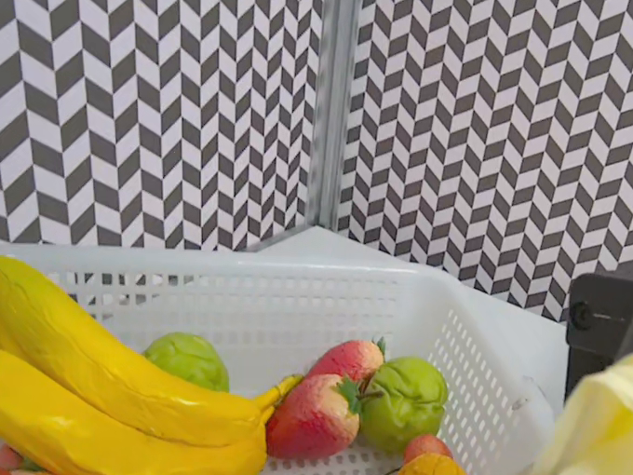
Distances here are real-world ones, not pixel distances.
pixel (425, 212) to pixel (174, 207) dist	30.8 centimeters.
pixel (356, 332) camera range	54.1 centimeters.
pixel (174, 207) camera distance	70.1 centimeters.
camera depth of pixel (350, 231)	90.5 centimeters.
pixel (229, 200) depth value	76.5 centimeters.
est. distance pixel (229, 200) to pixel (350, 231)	20.3 centimeters.
